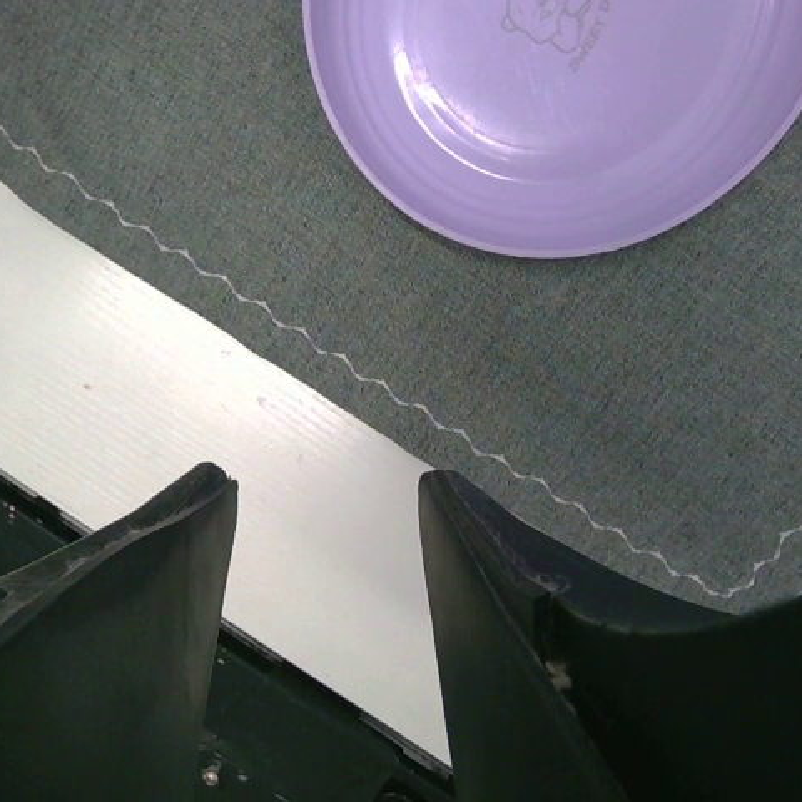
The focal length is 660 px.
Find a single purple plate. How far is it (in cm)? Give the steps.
Position in the image: (557, 116)
Edges: (333, 129), (787, 129)
Apparent size = 787 - 333 = 454 px
Actual size ~ 17.1 cm
Distance = focal length * actual size / apparent size = 660 * 17.1 / 454 = 24.9 cm
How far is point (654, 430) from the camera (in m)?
0.300
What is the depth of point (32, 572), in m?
0.084
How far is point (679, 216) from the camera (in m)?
0.254
